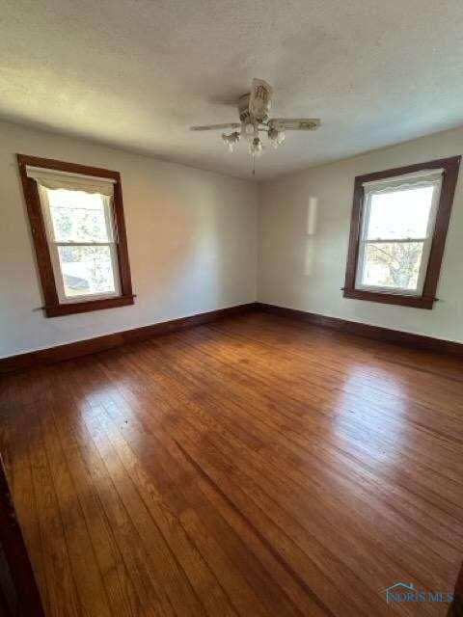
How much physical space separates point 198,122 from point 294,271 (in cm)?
276

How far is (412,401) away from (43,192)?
4208 mm

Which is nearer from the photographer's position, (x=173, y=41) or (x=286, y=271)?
(x=173, y=41)

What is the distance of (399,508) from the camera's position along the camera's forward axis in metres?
1.27

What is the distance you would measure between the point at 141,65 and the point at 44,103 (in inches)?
42.4

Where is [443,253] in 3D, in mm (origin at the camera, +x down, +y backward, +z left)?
(-653, -2906, -2492)

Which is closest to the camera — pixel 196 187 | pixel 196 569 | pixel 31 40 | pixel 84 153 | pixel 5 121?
pixel 196 569

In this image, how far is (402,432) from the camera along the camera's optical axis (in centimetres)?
180

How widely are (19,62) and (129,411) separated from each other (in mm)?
2584

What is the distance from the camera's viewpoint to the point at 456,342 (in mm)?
2943

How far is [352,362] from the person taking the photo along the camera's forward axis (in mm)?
2912

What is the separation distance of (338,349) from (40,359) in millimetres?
3645

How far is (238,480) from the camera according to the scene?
1442mm

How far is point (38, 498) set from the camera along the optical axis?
1.36 meters

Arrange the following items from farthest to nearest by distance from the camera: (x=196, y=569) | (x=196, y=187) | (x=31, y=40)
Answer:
(x=196, y=187)
(x=31, y=40)
(x=196, y=569)

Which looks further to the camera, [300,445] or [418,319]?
[418,319]

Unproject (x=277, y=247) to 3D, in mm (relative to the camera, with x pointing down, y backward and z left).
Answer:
(-1162, -4684, -869)

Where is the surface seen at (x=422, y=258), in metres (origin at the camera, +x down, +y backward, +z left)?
(-0.62, -3.07, -2.37)

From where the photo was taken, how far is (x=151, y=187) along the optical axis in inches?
136

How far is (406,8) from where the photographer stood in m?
1.29

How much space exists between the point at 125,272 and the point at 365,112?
125 inches

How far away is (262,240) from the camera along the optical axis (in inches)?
194
